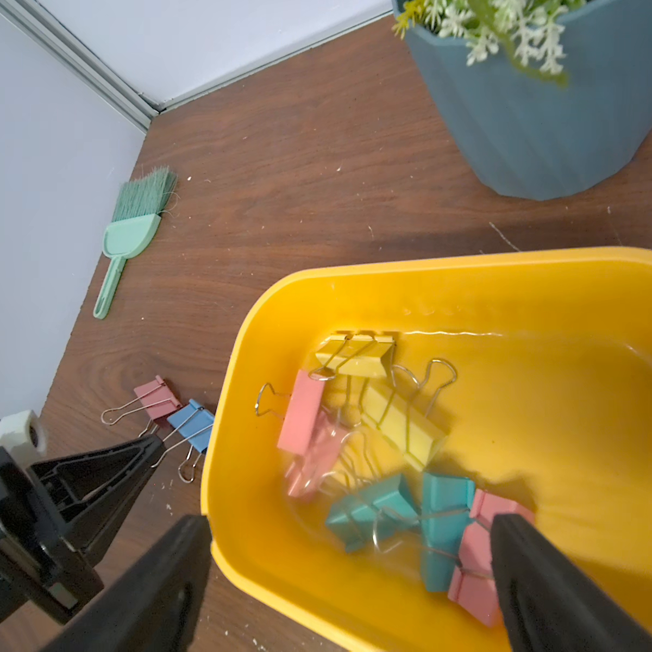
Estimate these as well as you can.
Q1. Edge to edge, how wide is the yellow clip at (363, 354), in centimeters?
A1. 2.8cm

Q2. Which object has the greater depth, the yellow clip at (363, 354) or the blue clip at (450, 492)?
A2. The yellow clip

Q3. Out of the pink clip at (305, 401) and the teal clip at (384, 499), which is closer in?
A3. The teal clip

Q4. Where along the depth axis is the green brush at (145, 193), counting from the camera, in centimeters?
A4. 53.0cm

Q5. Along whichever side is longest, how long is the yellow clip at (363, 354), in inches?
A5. 2.2in

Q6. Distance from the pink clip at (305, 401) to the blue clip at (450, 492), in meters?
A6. 0.106m

